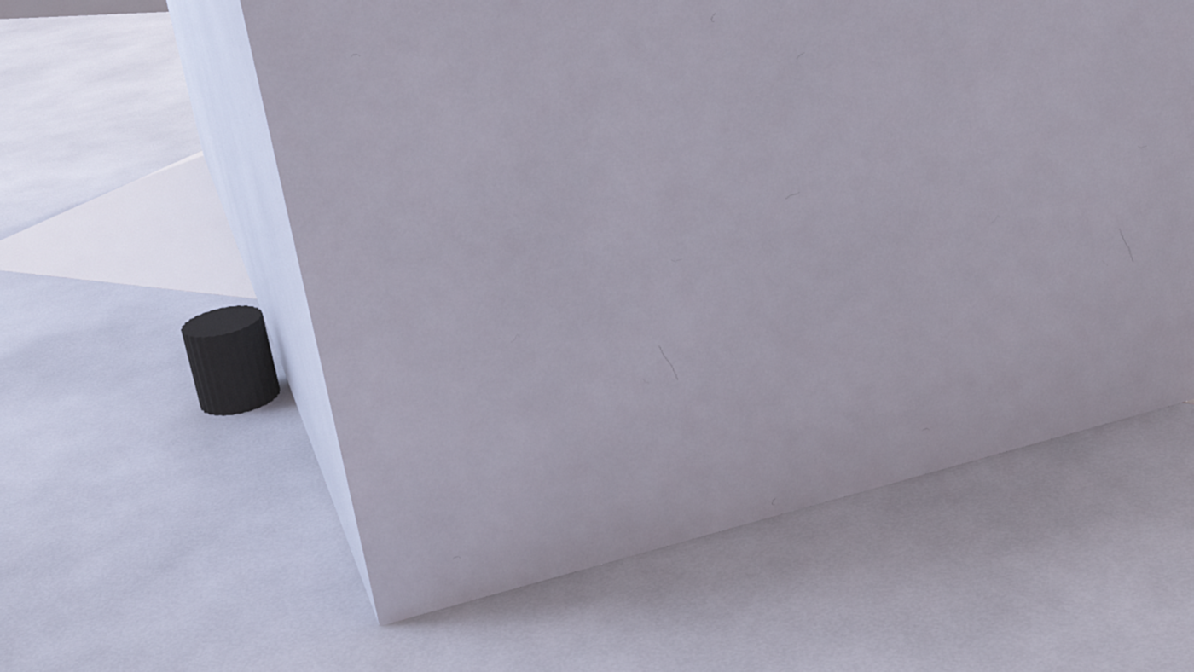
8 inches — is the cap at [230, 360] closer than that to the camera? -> no
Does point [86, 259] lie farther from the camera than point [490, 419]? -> yes
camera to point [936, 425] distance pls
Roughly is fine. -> roughly 15 inches
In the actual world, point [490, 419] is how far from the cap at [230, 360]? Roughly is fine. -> roughly 5 inches
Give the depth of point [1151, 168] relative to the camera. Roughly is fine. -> roughly 15 inches
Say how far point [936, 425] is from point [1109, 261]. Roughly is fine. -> roughly 2 inches
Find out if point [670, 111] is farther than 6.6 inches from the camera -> yes
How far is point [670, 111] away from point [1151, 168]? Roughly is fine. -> roughly 4 inches
